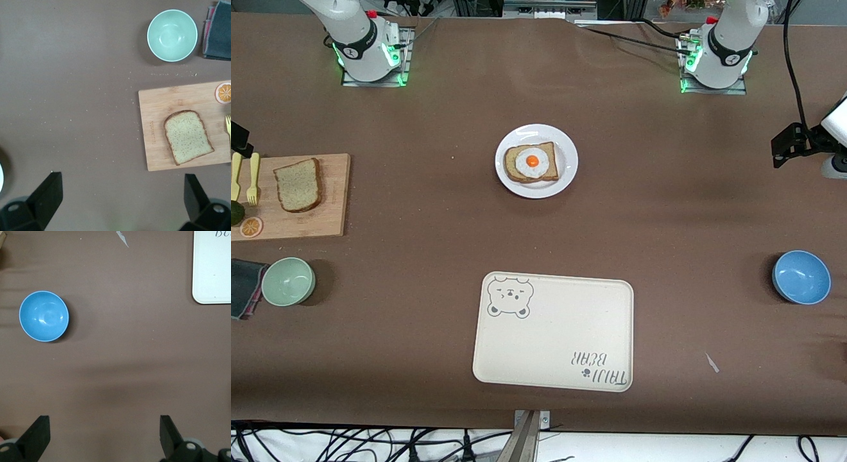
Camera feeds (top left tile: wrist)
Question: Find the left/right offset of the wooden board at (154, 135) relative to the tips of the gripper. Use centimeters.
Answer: right: 5.7 centimeters

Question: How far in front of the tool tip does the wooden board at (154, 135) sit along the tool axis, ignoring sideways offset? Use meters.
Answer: about 0.414 meters

